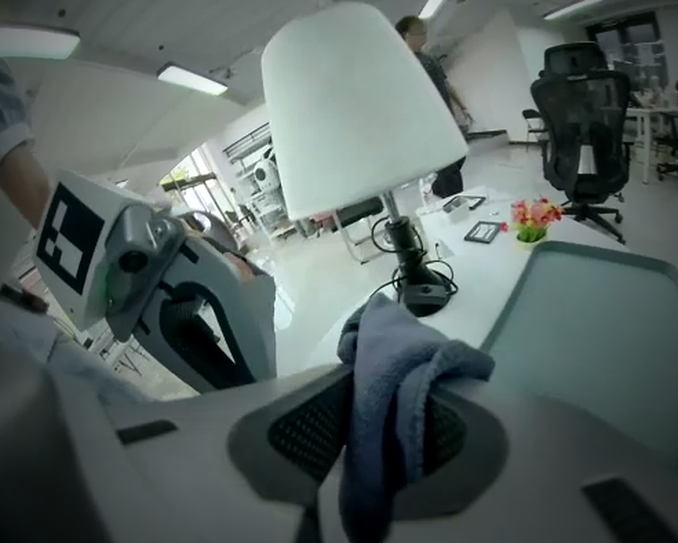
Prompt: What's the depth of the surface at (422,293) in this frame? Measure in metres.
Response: ~0.257 metres

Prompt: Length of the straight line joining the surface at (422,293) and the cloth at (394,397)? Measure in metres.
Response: ~0.203 metres

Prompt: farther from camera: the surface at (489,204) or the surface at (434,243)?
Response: The surface at (434,243)

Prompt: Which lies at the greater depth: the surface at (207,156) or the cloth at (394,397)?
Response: The surface at (207,156)

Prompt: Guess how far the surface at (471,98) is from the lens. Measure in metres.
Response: ~2.778 metres

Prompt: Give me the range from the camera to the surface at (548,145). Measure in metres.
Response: ~0.761 metres

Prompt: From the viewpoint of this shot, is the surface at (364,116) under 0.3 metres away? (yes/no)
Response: Yes

